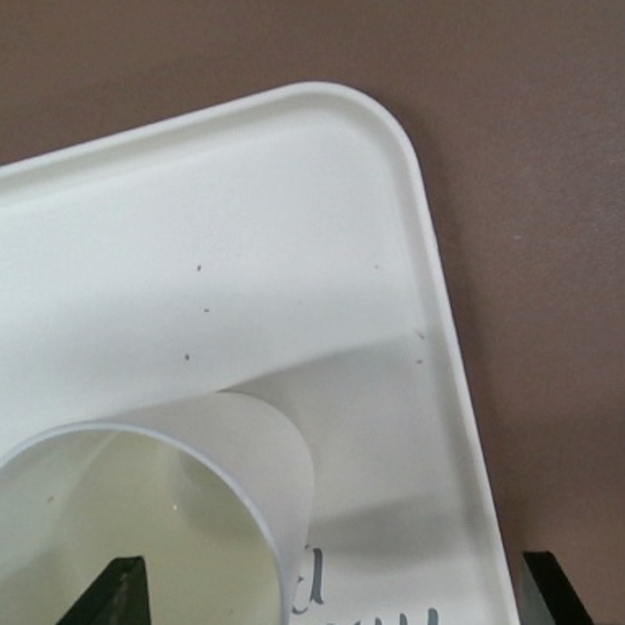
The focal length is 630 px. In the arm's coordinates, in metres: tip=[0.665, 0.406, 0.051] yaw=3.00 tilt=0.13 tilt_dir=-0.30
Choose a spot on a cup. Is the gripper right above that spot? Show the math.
Cup: pixel (196, 487)
Going straight down, the gripper lands at: (360, 498)
Offset right in the picture: about -0.057 m
Offset up in the picture: about 0.003 m
Picture right, in the arm's axes = (cos(yaw), sin(yaw)) = (cos(3.00), sin(3.00)) = (-0.990, 0.141)
Picture up, in the arm's axes = (-sin(yaw), cos(yaw)) = (-0.141, -0.990)
Move = offset right * picture right + offset up * picture up = -0.057 * (-0.990, 0.141) + 0.003 * (-0.141, -0.990) = (0.056, -0.011) m
Goal = tip + move = (0.665, 0.406) + (0.056, -0.011) = (0.721, 0.395) m
Distance to move = sqrt(0.056^2 + (-0.011)^2) = 0.057 m
Lined up (within 0.02 m)? 0.057 >= 0.02, so no
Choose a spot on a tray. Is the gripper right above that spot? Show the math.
Tray: pixel (243, 243)
Going straight down, the gripper lands at: (360, 498)
Offset right in the picture: about -0.037 m
Offset up in the picture: about 0.086 m
Picture right, in the arm's axes = (cos(yaw), sin(yaw)) = (cos(3.00), sin(3.00)) = (-0.990, 0.141)
Picture up, in the arm's axes = (-sin(yaw), cos(yaw)) = (-0.141, -0.990)
Move = offset right * picture right + offset up * picture up = -0.037 * (-0.990, 0.141) + 0.086 * (-0.141, -0.990) = (0.025, -0.090) m
Goal = tip + move = (0.665, 0.406) + (0.025, -0.090) = (0.690, 0.316) m
Distance to move = sqrt(0.025^2 + (-0.090)^2) = 0.093 m
Lined up (within 0.02 m)? 0.093 >= 0.02, so no
